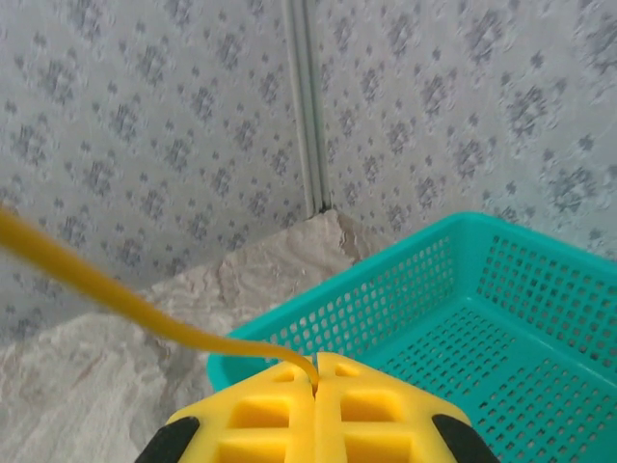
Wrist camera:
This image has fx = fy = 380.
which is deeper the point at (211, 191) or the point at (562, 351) The point at (211, 191)
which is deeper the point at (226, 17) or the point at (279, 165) The point at (279, 165)
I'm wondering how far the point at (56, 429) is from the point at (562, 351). 52.3cm
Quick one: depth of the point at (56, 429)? 38.0cm
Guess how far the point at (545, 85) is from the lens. 34.3cm
